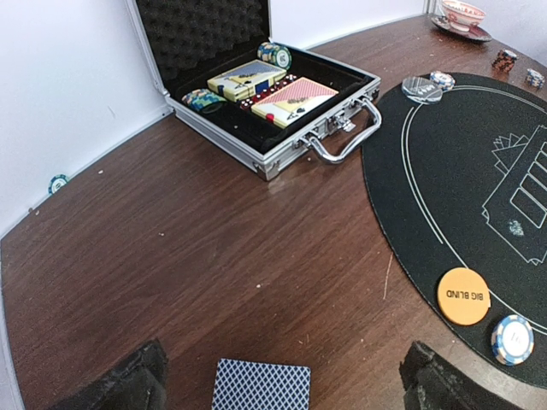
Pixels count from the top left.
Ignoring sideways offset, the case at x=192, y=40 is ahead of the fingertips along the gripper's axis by 33.6 centimeters.
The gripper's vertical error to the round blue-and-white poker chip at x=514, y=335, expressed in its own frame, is 6.5 centimeters down.
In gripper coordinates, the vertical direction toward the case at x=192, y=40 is up.
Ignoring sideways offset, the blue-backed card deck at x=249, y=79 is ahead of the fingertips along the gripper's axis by 33.4 centimeters.
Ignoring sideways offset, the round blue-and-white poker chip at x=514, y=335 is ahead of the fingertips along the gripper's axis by 4.5 centimeters.
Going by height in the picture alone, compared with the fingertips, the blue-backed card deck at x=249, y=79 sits higher.
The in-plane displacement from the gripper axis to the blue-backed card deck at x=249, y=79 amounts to 4.6 centimeters left and 10.4 centimeters up.
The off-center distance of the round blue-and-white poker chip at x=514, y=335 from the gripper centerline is 18.0 centimeters right.
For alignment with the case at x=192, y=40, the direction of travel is left.
